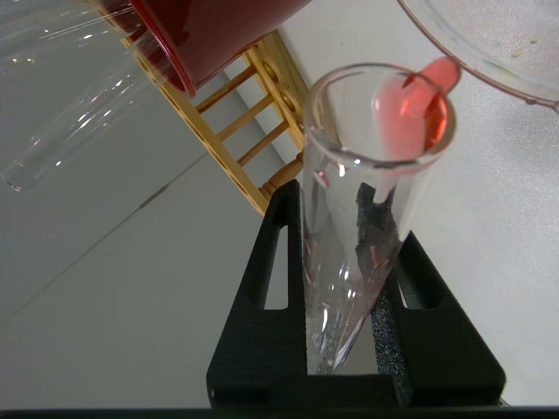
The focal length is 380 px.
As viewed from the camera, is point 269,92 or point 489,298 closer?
point 489,298

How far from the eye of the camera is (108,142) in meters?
0.46

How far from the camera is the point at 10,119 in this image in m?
0.41

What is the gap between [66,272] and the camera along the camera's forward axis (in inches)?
19.72

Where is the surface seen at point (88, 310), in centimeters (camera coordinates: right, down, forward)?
(-26.5, 14.0, 53.4)

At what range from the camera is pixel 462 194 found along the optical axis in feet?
0.69

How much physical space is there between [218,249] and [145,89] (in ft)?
0.84

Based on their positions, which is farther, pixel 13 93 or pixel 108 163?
pixel 108 163

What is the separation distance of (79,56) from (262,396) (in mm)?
449

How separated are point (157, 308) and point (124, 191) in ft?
0.64

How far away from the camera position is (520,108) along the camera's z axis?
5.25 inches

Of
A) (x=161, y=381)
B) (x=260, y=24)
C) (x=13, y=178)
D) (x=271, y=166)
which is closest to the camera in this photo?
(x=260, y=24)

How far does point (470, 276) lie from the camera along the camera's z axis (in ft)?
0.94

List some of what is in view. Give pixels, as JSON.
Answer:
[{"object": "low clear glass container", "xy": [512, 64]}]

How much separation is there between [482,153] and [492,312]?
189 millimetres

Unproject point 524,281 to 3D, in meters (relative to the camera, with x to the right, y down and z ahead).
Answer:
(0.150, 0.044, 0.221)

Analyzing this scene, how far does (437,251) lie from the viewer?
0.30 meters

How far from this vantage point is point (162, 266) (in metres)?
0.56
